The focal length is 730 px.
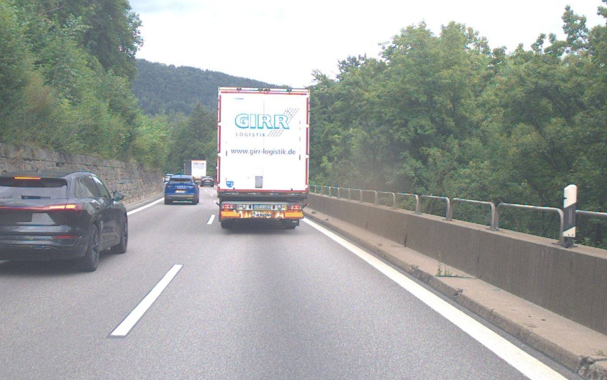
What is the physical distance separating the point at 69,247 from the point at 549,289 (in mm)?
6516

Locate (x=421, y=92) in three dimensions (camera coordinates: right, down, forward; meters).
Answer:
(6.19, -4.85, 38.13)

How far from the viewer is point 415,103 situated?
41983 millimetres

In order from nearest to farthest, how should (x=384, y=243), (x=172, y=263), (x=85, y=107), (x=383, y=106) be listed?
(x=172, y=263) → (x=384, y=243) → (x=85, y=107) → (x=383, y=106)

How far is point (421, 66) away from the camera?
1561 inches

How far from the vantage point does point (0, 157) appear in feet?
59.8

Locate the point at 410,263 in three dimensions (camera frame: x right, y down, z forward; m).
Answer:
(1.88, 1.22, 12.79)

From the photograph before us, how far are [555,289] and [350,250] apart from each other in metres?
8.28

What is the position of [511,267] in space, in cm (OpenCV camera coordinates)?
(276, 99, 970)

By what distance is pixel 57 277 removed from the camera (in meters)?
10.2

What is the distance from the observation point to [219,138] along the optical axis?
19.0 m

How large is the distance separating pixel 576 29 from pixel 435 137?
1718 cm

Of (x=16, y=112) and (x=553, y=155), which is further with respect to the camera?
(x=553, y=155)

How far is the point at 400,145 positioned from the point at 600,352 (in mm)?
39700

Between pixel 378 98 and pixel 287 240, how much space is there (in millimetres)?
23863

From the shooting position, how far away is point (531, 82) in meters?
21.8

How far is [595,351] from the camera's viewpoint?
6222mm

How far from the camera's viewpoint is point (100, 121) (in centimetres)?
3087

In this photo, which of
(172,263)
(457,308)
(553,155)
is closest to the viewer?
(457,308)

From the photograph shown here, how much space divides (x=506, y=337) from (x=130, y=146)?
38240 mm

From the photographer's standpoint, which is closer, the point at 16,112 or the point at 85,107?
the point at 16,112

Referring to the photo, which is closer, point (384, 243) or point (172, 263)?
point (172, 263)

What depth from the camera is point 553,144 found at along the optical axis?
21.2 meters
